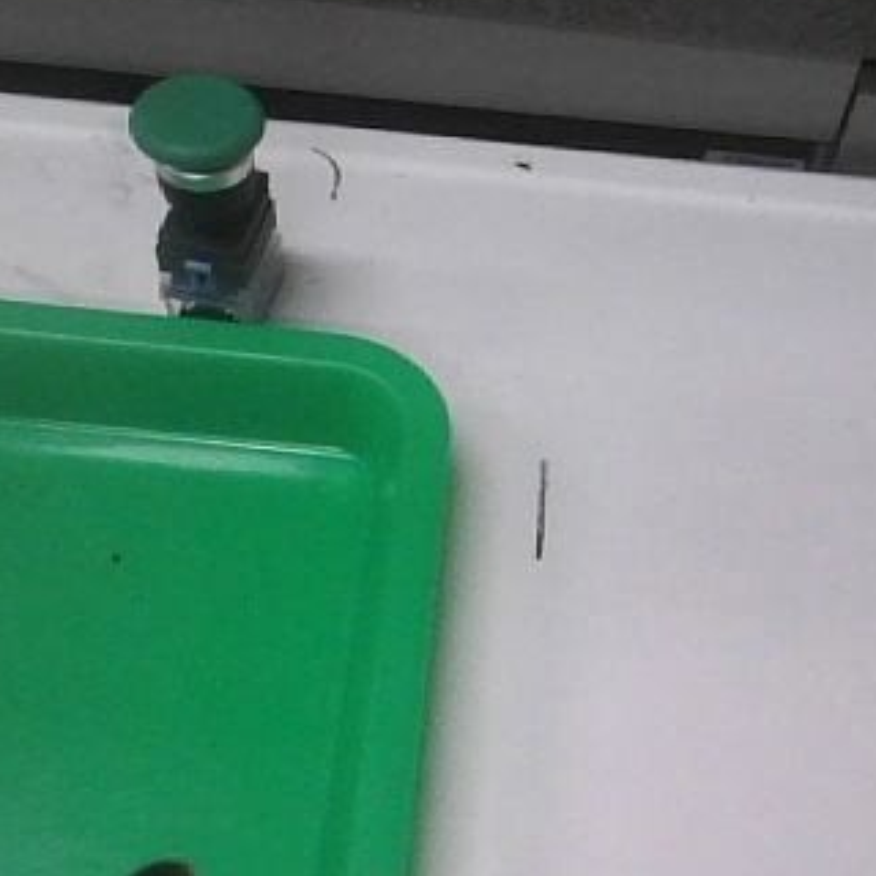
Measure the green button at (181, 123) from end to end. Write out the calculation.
True size ≈ 3.7 cm
Edge pixels: (130, 123), (264, 123)
Size in pixels = 264 - 130 = 134 px
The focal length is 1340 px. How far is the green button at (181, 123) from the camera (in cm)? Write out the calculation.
Distance from the camera = focal length · true size / size in pixels = 1340 · 3.7 / 134 = 37.0 cm
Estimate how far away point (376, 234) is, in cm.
47.4
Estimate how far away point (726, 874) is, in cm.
35.7
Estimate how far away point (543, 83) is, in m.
0.493
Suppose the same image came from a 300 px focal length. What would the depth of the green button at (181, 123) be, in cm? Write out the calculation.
Distance from the camera = focal length · true size / size in pixels = 300 · 3.7 / 134 = 8.3 cm
